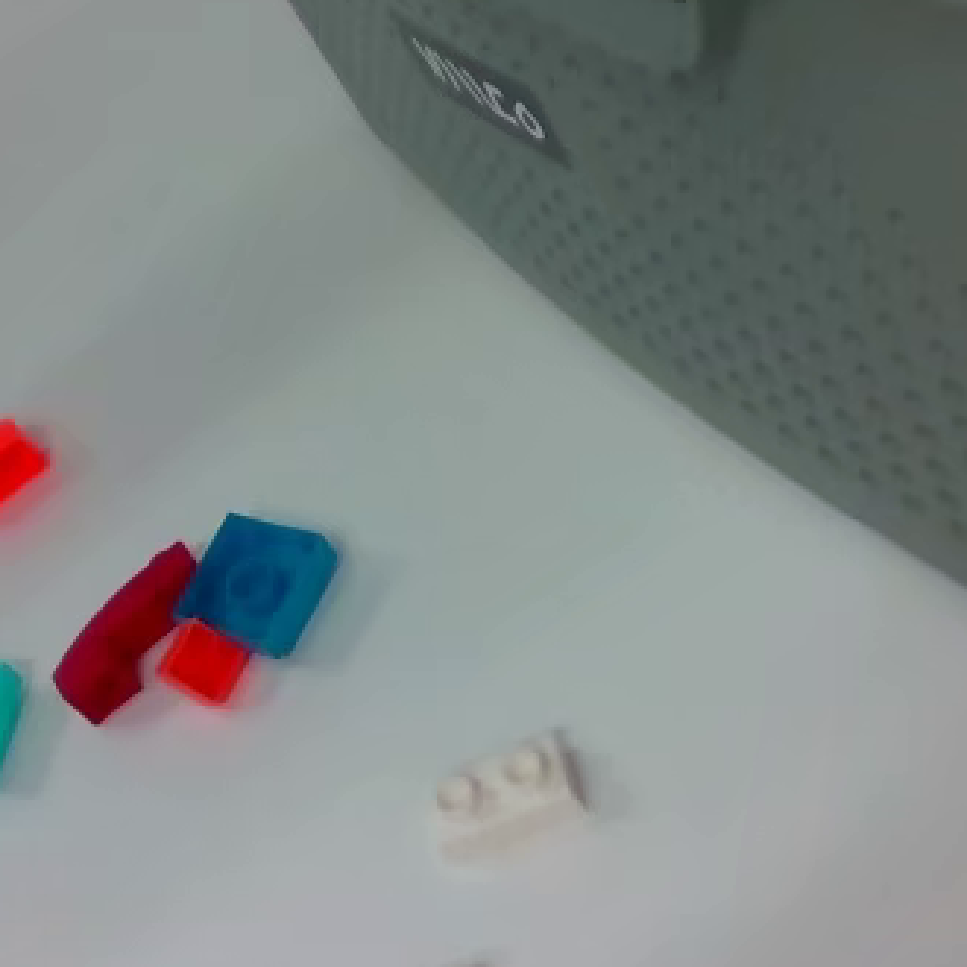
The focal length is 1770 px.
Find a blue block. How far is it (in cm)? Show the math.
Pixel: (259, 581)
Edges: (232, 634), (285, 529)
Span in the image = sqrt((285 - 232)^2 + (634 - 529)^2) = 118 px
Real span ≈ 3.0 cm
Distance = focal length * real span / span in the image = 1770 * 3.0 / 118 = 45.0 cm
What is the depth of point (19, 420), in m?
0.537
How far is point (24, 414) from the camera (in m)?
0.537
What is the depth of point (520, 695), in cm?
40.0
